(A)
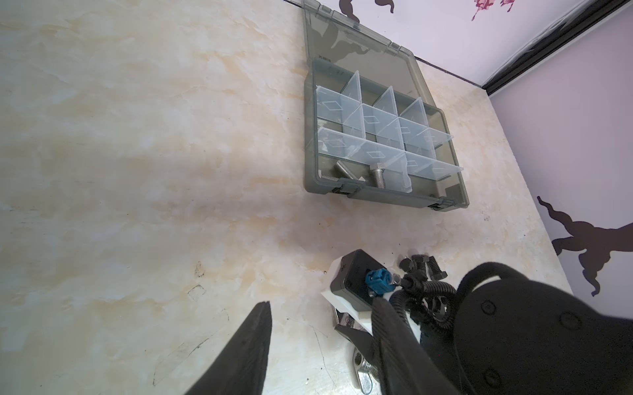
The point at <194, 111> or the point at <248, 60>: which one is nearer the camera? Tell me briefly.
The point at <194, 111> is in front.
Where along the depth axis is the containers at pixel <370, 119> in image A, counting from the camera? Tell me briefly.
36.8 centimeters or so.
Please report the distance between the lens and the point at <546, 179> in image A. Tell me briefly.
I'd estimate 64.4 centimeters.
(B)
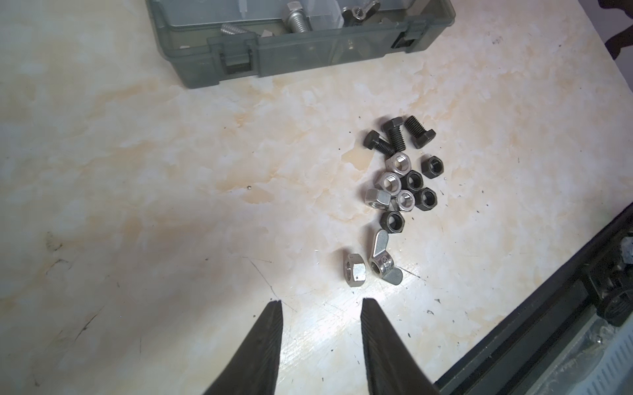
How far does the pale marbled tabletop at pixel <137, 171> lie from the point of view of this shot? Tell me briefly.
That's 18.5 centimeters.
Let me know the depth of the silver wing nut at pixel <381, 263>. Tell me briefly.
Maybe 20.3 centimeters.
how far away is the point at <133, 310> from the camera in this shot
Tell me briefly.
I'd estimate 16.7 centimeters.
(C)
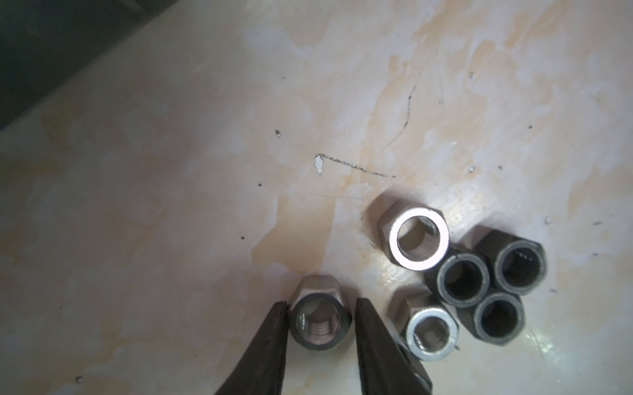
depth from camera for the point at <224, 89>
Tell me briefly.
Its depth is about 9.2 centimeters.
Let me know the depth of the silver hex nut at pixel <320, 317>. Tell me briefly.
About 9.8 centimeters from the camera.
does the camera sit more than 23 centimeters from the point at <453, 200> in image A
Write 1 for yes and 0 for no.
1
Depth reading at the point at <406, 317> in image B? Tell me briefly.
Its depth is about 21.7 centimeters.
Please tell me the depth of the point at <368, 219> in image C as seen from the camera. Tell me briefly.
Its depth is about 9.6 centimeters.
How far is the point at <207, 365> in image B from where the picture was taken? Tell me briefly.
Close to 17.1 centimeters.
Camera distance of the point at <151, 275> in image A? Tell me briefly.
The point at <151, 275> in image A sits about 20.7 centimeters away.
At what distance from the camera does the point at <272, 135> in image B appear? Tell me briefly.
Its depth is about 22.0 centimeters.
